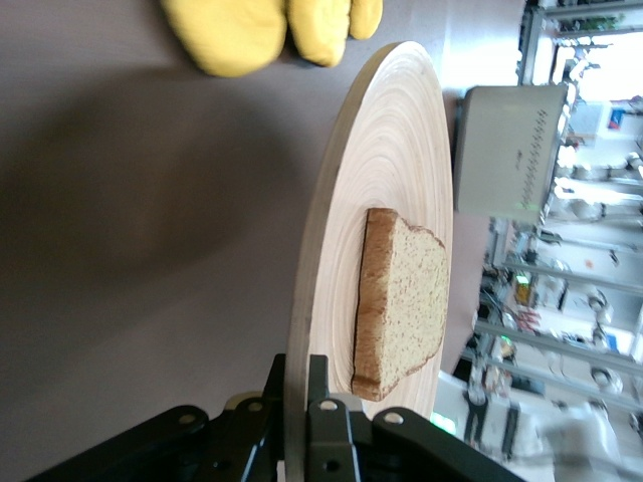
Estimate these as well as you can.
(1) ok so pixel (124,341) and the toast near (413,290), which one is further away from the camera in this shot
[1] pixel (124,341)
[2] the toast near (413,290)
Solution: 2
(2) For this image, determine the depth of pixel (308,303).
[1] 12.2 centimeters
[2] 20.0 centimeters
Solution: 1
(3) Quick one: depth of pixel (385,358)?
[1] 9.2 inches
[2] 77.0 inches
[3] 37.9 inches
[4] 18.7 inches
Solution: 1
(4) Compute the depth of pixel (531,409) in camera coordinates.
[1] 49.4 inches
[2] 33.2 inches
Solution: 2
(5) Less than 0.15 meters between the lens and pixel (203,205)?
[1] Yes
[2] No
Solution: 2
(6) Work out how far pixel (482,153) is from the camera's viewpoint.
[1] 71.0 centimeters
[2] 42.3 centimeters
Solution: 1
